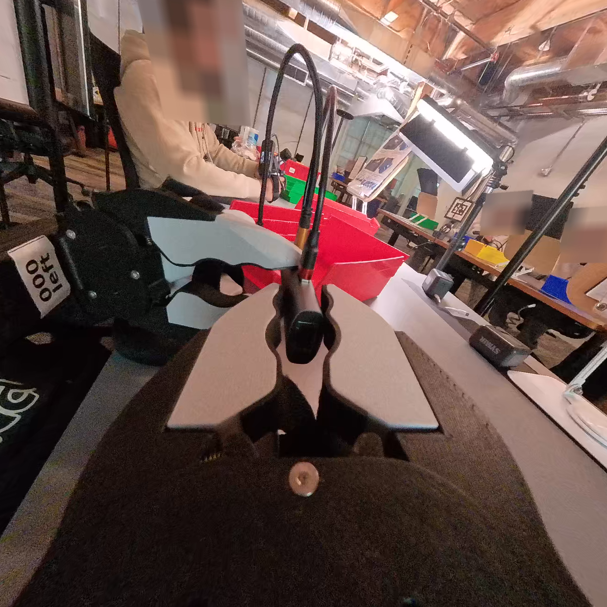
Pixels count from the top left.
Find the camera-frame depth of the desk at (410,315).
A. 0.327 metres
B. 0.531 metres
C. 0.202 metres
B
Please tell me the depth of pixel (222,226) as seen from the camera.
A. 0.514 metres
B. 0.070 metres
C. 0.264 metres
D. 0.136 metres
D
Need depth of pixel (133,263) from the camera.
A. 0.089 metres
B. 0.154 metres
B
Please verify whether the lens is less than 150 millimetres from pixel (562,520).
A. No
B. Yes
A
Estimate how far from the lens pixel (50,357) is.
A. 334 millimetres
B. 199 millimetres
B
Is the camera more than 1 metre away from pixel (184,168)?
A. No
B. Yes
A
